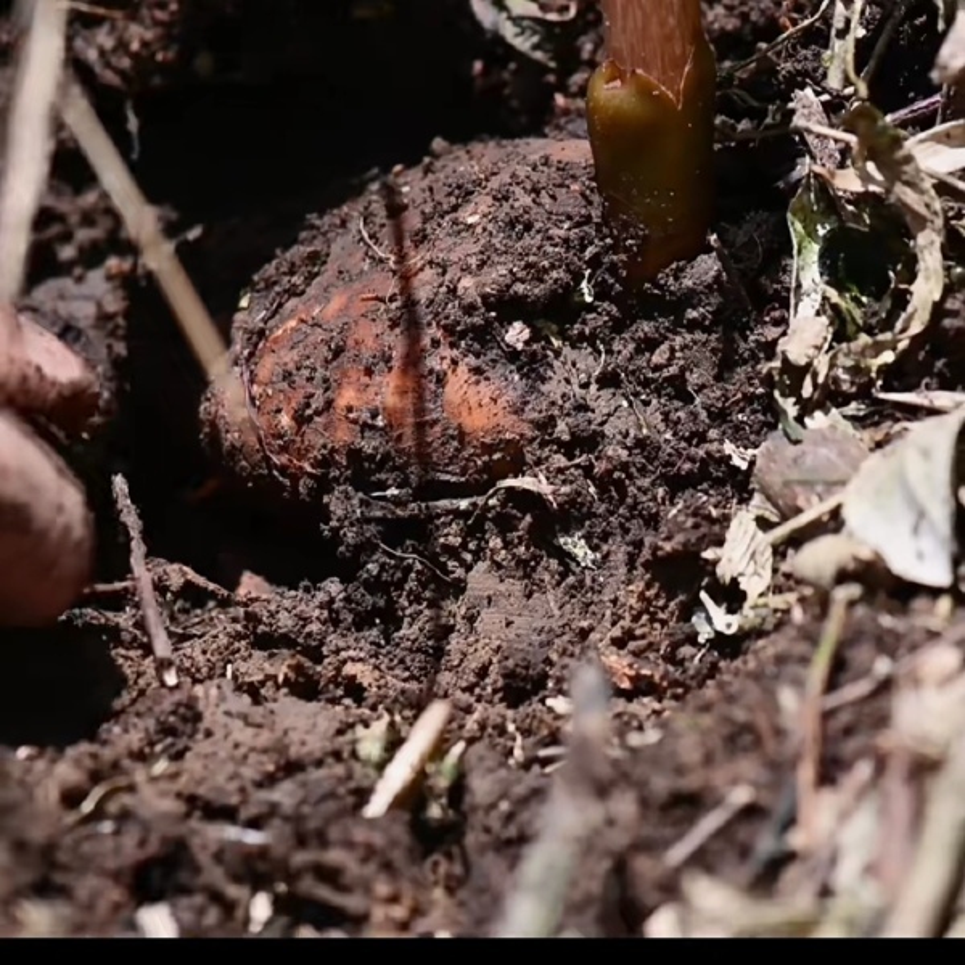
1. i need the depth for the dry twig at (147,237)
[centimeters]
20.1cm
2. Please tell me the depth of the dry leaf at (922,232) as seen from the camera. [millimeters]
212mm
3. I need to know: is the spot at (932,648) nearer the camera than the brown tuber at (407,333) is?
Yep
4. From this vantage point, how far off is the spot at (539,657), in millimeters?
224mm
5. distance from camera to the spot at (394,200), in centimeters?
26.1cm
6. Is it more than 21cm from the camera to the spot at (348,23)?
Yep
